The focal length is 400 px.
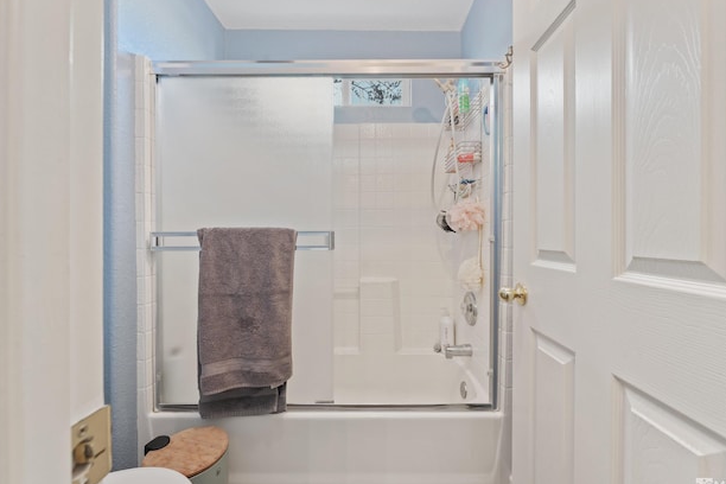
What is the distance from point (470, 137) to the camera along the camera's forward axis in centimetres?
192

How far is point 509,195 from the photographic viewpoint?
1.44 metres

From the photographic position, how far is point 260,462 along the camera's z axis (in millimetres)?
1470

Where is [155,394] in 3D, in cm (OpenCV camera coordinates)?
(-79, 58, 153)

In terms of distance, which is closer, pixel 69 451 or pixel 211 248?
pixel 69 451

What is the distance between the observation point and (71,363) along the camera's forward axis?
299 millimetres

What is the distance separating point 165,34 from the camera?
171 cm

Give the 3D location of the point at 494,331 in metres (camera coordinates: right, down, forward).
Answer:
(0.51, 0.35, 1.54)

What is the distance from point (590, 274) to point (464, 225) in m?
0.98

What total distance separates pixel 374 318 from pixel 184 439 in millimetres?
1213

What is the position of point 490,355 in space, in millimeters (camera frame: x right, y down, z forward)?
(495, 439, 1543)

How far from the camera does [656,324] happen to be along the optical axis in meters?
0.54

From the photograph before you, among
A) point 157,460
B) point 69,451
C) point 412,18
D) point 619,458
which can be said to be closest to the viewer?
point 69,451

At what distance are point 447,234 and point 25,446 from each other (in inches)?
83.2

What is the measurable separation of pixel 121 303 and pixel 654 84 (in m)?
1.58

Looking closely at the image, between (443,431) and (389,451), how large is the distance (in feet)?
0.69

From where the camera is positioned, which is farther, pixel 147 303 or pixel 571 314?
pixel 147 303

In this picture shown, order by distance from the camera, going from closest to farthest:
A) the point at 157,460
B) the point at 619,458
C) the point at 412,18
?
the point at 619,458 → the point at 157,460 → the point at 412,18

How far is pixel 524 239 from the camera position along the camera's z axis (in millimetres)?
1001

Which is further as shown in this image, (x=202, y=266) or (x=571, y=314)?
(x=202, y=266)

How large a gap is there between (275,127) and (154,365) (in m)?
1.03

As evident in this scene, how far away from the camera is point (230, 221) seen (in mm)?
1564

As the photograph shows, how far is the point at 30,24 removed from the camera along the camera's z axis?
0.26 meters
